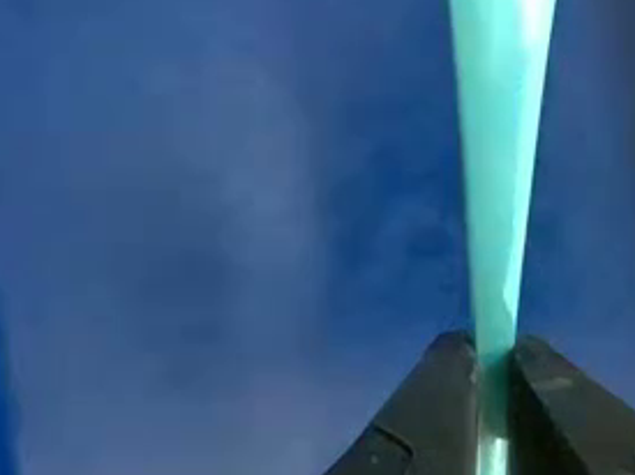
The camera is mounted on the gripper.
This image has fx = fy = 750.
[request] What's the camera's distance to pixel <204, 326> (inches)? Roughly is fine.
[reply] 6 in
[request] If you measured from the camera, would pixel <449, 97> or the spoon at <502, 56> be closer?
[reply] the spoon at <502, 56>
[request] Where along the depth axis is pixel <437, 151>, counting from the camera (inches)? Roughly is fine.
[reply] 5 in
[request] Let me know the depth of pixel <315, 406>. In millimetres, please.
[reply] 143 mm
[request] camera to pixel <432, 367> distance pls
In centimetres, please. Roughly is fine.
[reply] 9 cm
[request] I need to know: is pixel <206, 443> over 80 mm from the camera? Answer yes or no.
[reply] yes
